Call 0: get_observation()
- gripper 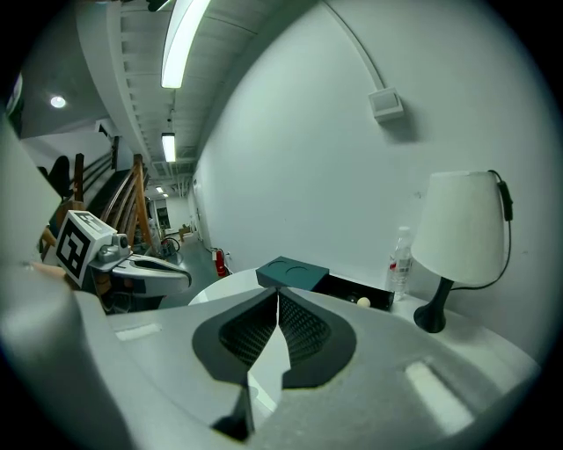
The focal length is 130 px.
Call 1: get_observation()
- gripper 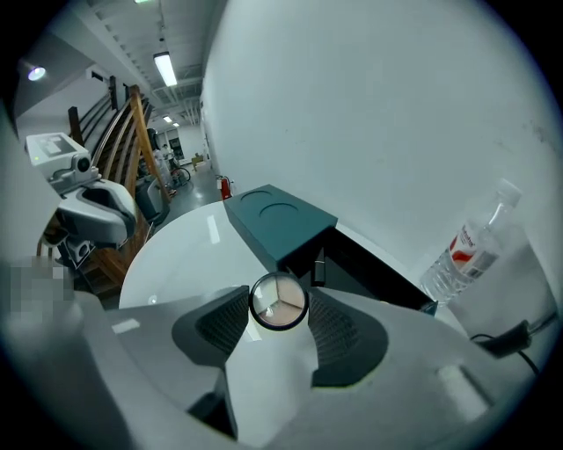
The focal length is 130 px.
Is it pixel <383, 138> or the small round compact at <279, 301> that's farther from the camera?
pixel <383, 138>
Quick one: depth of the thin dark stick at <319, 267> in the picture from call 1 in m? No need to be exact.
about 0.21 m
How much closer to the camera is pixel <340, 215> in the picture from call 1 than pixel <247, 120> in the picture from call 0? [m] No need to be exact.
0.47 m
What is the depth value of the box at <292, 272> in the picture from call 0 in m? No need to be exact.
about 0.46 m
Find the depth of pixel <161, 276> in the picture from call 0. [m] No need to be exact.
about 0.12 m
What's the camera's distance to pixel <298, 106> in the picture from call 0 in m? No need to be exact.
about 0.48 m
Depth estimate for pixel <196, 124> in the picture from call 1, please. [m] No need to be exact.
about 3.76 m
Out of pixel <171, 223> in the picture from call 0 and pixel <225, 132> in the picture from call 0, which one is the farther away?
pixel <171, 223> in the picture from call 0
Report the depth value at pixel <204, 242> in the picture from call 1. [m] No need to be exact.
about 0.32 m
